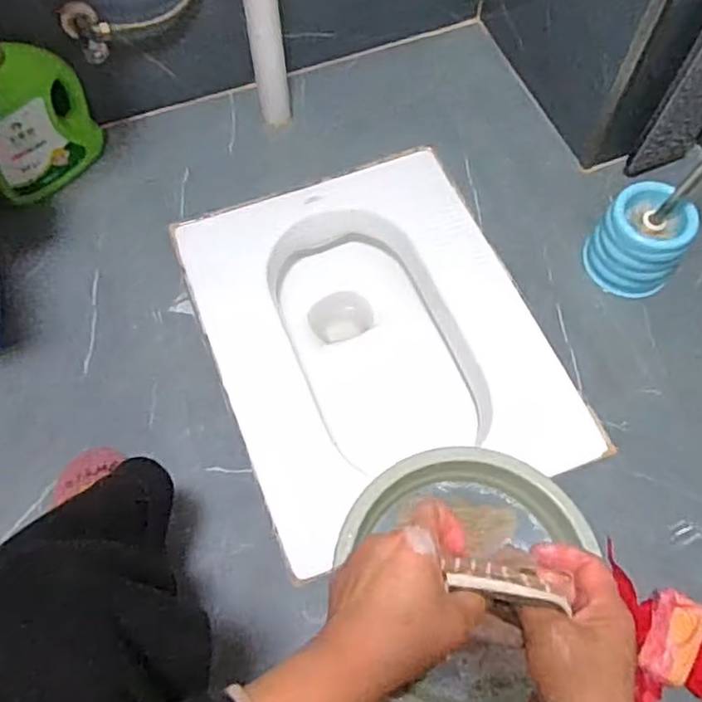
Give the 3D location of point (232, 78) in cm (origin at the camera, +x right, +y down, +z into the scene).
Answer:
(-19.3, -44.6, 107.3)

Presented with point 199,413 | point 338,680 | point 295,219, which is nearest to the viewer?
point 338,680

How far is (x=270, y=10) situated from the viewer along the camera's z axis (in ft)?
2.990

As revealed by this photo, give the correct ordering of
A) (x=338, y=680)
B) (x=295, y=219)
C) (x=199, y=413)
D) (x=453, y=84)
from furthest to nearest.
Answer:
(x=453, y=84) > (x=295, y=219) > (x=199, y=413) > (x=338, y=680)

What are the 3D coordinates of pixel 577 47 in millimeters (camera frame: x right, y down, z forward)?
(333, -447, 967)

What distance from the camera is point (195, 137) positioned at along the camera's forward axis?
1.061 meters

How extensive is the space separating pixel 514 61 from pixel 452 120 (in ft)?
0.520

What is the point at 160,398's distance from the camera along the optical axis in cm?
87.3

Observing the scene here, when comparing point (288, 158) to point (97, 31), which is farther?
point (288, 158)

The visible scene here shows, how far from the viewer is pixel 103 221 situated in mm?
979

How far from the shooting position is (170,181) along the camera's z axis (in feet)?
3.339

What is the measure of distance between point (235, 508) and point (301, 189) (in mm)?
496

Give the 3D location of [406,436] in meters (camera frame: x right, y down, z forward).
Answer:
(0.079, 0.121, 0.934)

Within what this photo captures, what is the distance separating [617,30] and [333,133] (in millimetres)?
441

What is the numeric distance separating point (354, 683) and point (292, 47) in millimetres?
977

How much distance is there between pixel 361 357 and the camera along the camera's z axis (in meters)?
1.074

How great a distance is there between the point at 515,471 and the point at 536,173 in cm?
54.2

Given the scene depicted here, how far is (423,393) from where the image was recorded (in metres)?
0.995

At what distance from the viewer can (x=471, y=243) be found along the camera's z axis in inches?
38.84

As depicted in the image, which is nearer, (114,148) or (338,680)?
(338,680)

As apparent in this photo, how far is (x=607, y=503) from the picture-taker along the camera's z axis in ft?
2.679

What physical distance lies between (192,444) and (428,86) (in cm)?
70.2

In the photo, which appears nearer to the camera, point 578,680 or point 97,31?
point 578,680
